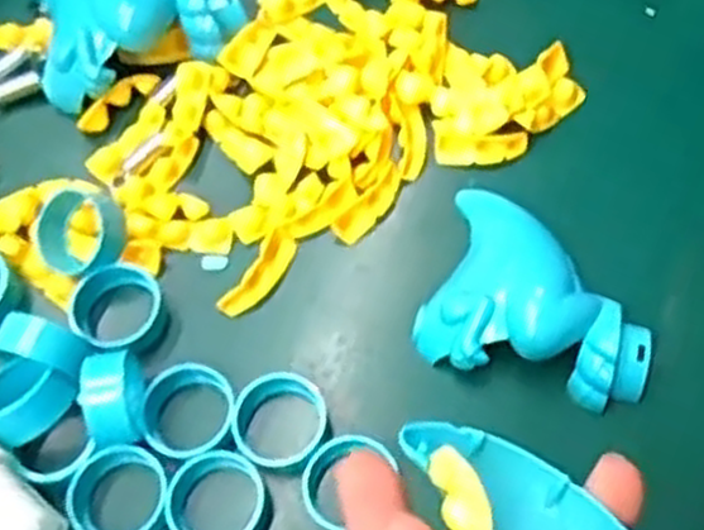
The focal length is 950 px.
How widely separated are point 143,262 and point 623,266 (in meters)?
0.147

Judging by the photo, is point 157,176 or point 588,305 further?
point 157,176

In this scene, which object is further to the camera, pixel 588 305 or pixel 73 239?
pixel 73 239

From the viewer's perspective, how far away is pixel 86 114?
0.315 meters

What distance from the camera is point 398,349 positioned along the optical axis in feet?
0.935

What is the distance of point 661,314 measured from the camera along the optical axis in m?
0.284

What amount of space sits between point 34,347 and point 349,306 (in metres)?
0.087

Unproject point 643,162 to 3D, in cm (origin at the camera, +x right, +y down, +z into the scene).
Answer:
(9.8, -3.4, 31.0)

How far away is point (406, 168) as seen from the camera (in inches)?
11.93

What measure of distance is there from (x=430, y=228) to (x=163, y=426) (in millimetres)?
98

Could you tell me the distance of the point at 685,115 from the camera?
12.35 inches

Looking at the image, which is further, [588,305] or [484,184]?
[484,184]

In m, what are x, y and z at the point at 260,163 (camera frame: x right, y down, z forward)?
(-0.028, -0.032, 0.301)

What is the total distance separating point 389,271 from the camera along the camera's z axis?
29.3cm

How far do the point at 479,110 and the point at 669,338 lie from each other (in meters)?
0.093

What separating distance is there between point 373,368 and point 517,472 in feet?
0.301

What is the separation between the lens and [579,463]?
0.274m

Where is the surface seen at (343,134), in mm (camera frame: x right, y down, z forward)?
(-2, -40, 294)

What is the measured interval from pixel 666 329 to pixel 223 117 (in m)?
0.156

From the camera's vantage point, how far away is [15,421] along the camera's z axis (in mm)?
266

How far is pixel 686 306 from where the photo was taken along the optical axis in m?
0.285
